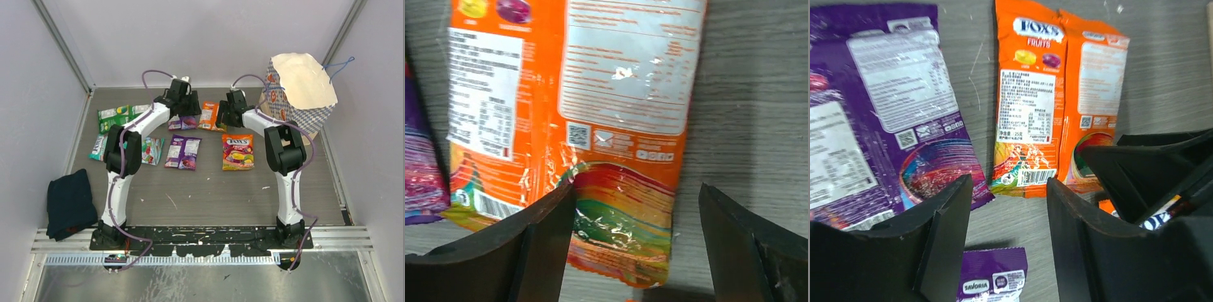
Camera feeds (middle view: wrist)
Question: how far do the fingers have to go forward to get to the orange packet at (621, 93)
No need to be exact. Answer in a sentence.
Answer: Measured along the approach axis, the fingertips are short of the orange packet at (621, 93) by 2 centimeters.

